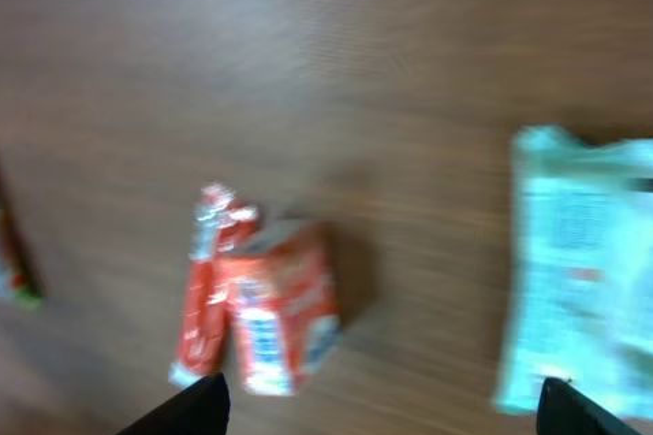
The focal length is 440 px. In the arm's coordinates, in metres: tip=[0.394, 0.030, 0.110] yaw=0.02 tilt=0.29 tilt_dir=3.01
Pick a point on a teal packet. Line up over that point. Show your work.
Teal packet: pixel (646, 214)
Where the gripper would land: (458, 217)
Offset right in the picture ≈ 0.066 m
Offset up in the picture ≈ 0.020 m
Picture right, in the arm's axes = (cos(yaw), sin(yaw)) = (cos(0.02), sin(0.02)) = (1.000, 0.020)
Picture up, in the arm's axes = (-sin(yaw), cos(yaw)) = (-0.020, 1.000)
Move = offset right * picture right + offset up * picture up = 0.066 * (1.000, 0.020) + 0.020 * (-0.020, 1.000) = (0.066, 0.021) m
New position = tip + move = (0.394, 0.030) + (0.066, 0.021) = (0.460, 0.051) m
Distance to move = sqrt(0.066^2 + 0.021^2) = 0.069 m
Lined up already (within 0.02 m)? 0.069 >= 0.02, so no
